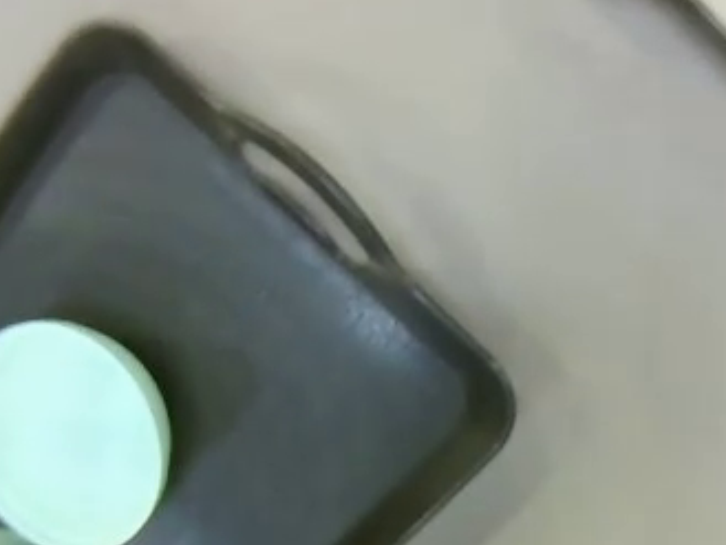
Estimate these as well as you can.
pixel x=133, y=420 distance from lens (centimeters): 34.8
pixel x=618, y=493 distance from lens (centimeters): 37.1
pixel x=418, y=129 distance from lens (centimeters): 36.9
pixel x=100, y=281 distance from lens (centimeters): 40.1
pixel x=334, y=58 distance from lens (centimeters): 37.3
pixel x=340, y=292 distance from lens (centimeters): 37.9
